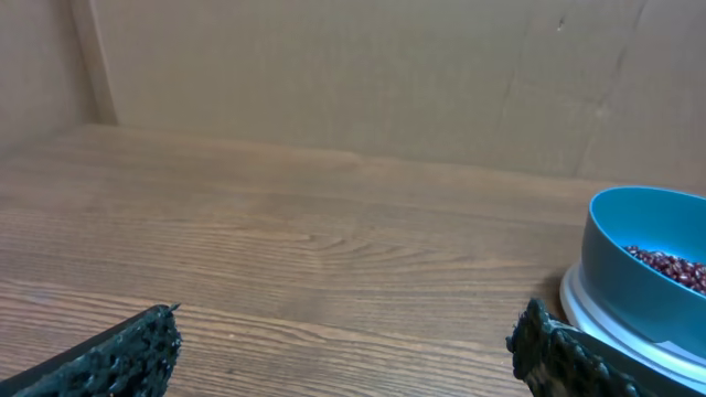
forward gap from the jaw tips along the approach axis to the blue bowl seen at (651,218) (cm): 22.4
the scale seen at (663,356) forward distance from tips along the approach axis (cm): 10.8
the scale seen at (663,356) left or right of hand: right
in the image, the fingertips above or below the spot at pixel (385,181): below
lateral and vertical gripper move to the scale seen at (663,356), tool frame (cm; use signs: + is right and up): (22.1, -14.0)
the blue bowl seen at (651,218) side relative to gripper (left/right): right
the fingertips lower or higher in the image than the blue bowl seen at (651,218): lower
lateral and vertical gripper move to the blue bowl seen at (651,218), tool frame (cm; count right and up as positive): (28.2, -9.2)
